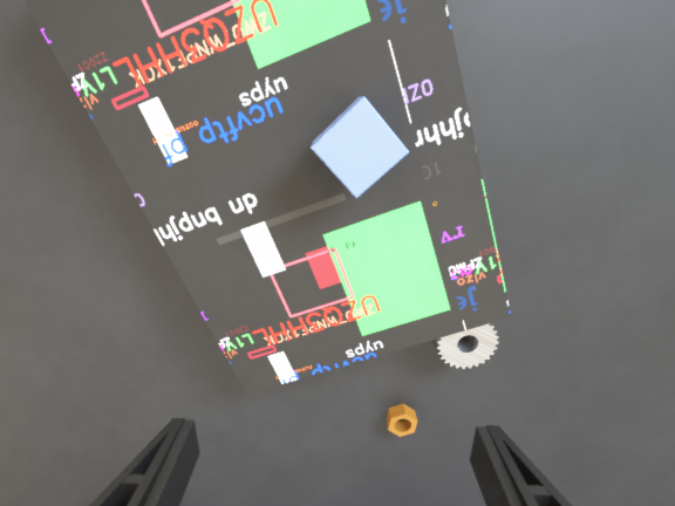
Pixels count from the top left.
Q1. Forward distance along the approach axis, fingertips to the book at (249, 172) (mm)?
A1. 122 millimetres.

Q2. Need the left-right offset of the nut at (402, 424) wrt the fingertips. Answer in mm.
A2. Right 51 millimetres.

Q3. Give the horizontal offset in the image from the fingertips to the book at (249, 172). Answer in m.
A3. Left 0.042 metres.

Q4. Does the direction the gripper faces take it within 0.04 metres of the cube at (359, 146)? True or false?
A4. False.

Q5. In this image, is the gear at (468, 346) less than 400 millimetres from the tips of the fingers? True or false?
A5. True.

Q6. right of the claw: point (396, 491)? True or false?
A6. True.

